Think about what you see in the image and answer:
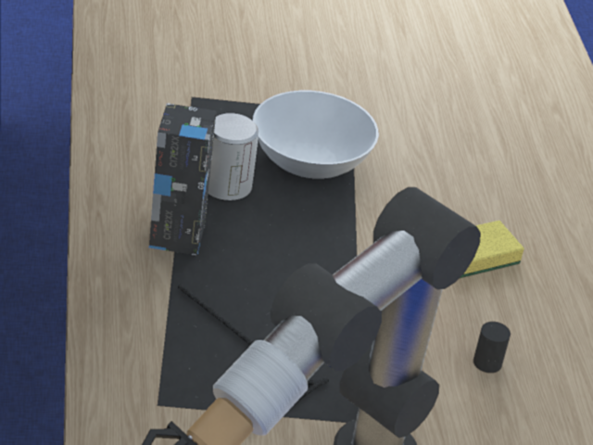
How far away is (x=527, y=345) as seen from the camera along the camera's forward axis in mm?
2106

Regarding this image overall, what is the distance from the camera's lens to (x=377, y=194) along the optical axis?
2.33m

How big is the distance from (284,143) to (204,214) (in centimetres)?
26.5

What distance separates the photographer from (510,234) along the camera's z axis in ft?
7.37

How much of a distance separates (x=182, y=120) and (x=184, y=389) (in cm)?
36.4

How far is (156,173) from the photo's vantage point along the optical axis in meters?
2.09

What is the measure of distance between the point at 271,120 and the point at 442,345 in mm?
502

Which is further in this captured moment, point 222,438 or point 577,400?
point 577,400

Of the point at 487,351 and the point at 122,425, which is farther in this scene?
the point at 487,351

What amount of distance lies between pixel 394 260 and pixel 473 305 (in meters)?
0.55

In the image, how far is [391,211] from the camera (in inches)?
65.63

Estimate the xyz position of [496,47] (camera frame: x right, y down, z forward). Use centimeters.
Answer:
(34.8, -30.4, 270.5)

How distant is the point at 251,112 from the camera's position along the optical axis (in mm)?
2462

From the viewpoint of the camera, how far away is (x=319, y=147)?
2.40 metres

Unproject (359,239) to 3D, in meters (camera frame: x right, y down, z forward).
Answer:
(0.092, 0.025, 2.243)

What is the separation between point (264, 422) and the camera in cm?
156.0

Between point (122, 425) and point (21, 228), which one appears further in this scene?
point (21, 228)
